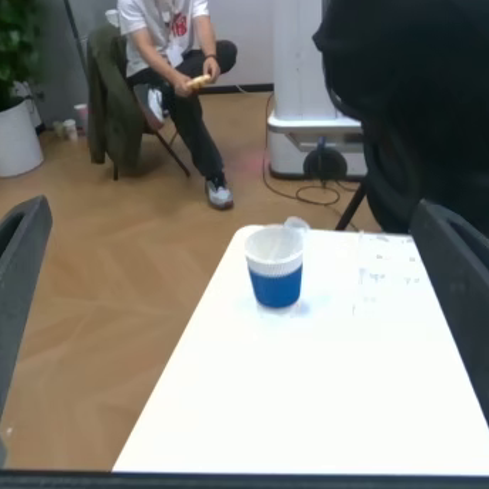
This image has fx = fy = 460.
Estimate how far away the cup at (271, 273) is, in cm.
58.5
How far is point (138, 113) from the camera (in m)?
2.329
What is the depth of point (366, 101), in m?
0.936
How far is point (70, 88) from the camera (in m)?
3.304
